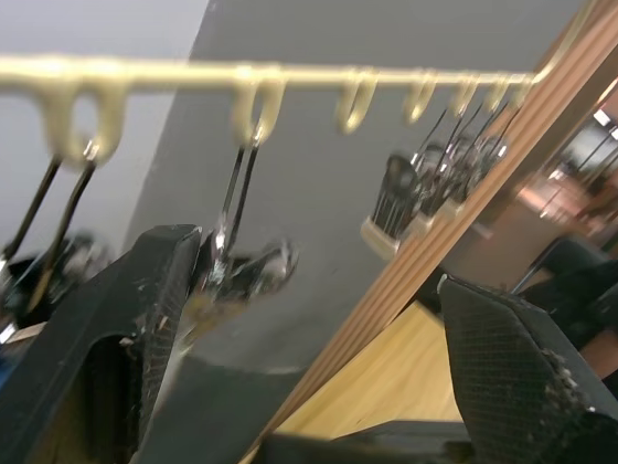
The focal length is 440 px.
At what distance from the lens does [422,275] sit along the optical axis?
0.508m

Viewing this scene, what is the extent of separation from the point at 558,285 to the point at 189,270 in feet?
3.130

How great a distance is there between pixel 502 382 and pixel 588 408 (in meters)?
0.017

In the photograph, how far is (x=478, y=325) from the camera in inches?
3.44

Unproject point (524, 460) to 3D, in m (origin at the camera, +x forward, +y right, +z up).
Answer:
(0.068, 0.034, -0.036)

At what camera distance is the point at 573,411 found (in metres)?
0.062

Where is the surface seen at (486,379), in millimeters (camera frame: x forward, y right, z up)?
(82, 33, -28)

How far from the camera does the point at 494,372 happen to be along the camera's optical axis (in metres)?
0.080

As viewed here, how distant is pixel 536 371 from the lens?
6.9 cm

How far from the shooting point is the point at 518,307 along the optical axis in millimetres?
80

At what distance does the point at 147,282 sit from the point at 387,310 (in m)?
0.425

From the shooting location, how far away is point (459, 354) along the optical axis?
3.68 inches

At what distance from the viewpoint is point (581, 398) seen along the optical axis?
0.062 meters

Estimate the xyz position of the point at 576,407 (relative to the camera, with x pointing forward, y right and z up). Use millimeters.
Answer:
(62, 38, -25)

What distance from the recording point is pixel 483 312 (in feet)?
0.284

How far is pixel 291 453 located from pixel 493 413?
5.4cm

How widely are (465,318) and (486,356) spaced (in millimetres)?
12
